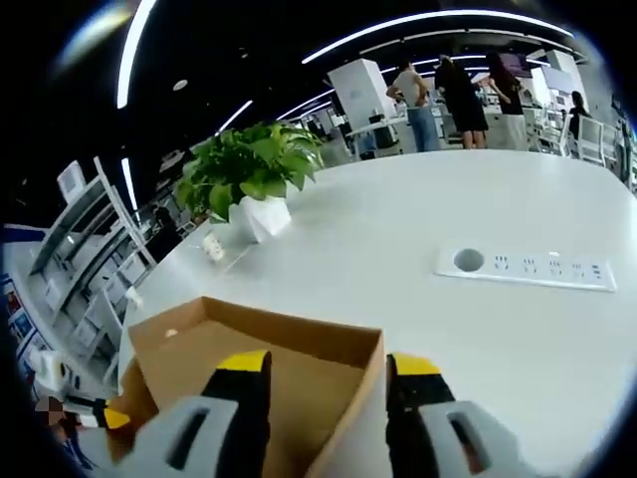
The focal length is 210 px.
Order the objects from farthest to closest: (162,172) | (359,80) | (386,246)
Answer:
(162,172) → (359,80) → (386,246)

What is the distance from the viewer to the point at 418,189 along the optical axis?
1.401 feet

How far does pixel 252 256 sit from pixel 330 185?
0.382 m

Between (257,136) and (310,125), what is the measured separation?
588.2 cm

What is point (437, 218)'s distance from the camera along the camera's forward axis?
316 mm

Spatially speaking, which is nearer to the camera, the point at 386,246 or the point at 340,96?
the point at 386,246

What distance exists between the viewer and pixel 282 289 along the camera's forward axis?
0.331 m

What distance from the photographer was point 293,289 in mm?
319

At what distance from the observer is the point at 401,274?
255mm

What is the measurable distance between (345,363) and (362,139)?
418.4cm

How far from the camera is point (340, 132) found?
4961 millimetres

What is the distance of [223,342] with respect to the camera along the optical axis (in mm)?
234

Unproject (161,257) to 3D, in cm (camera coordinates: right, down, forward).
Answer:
(-191.3, 1.3, 187.1)

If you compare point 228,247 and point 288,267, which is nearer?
point 288,267

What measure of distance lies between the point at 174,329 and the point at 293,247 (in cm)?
28.0

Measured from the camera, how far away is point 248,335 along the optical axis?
25.0cm

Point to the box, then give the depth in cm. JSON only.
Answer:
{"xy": [299, 349], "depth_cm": 20.3}

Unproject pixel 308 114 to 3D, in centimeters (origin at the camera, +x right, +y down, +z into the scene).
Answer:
(-54.6, -405.8, 496.0)

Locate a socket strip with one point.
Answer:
(523, 267)
